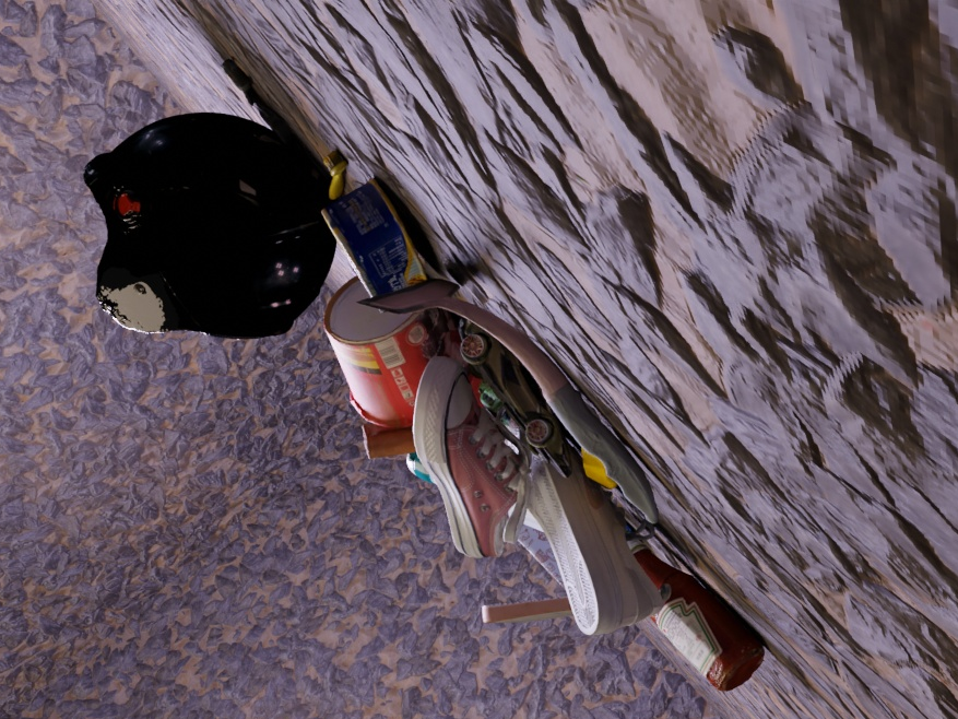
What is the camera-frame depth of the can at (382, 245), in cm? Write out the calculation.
Edges: (348, 192), (401, 291)
Physical size across the line of sight: about 9.1 cm
Size in pixels = sqrt((401 - 348)^2 + (291 - 192)^2) = 112 px
Focal length: about 1000 px
Depth = focal length * physical size / size in pixels = 1000 * 9.1 / 112 = 81.2 cm
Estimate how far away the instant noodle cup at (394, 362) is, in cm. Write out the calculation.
Edges: (433, 311), (385, 428)
Physical size across the line of sight: about 12.4 cm
Size in pixels = sqrt((433 - 385)^2 + (428 - 311)^2) = 126 px
Depth = focal length * physical size / size in pixels = 1000 * 12.4 / 126 = 98.4 cm
